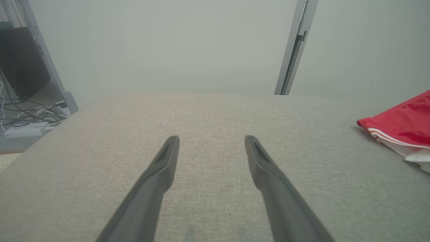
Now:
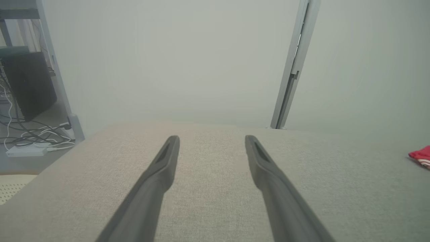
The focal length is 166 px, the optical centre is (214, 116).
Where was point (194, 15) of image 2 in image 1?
out of view
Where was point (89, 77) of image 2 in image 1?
[77, 47]
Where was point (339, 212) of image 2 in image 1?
[356, 172]
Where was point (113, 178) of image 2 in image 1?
[104, 145]
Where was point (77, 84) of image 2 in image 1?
[65, 56]
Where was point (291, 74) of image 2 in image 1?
[298, 36]
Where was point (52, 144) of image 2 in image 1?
[50, 123]
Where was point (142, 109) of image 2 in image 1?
[137, 80]
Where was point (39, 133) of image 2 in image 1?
[35, 113]
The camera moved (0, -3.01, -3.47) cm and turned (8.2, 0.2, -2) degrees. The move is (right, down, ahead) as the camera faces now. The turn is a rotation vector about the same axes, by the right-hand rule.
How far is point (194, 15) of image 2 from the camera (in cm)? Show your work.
Match in image 1: out of view, so can't triangulate
Depth by eye ~ 58.5 cm
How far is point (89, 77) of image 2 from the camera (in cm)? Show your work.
Match in image 1: (77, 47)
Lens distortion: too large to triangulate
Depth by eye ~ 68.9 cm
